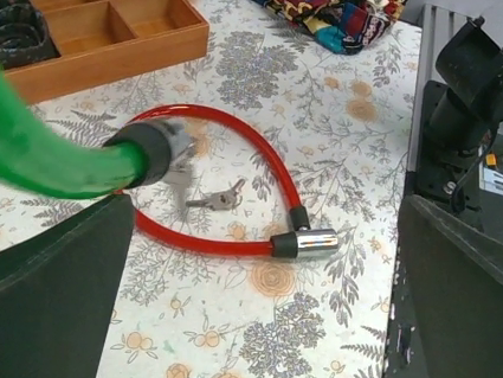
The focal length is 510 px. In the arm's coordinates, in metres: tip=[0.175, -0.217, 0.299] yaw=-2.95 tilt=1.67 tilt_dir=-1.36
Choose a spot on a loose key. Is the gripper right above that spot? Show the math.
Loose key: at (217, 199)
Going straight down, the gripper lands: below the picture
Offset right in the picture ≈ -0.010 m
Offset up in the picture ≈ 0.221 m
Picture right, in the arm's axes = (cos(yaw), sin(yaw)) = (cos(-2.95), sin(-2.95)) = (-0.982, -0.190)
Picture up, in the arm's axes = (-sin(yaw), cos(yaw)) = (0.190, -0.982)
Move = offset right · picture right + offset up · picture up = -0.010 · (-0.982, -0.190) + 0.221 · (0.190, -0.982) = (0.052, -0.215) m
Goal = tip + move = (0.175, -0.217) + (0.052, -0.215) = (0.227, -0.432) m
Distance to move = √(0.052² + (-0.215)²) = 0.221 m
Lined up (within 0.02 m)? 0.221 ≥ 0.02, so no
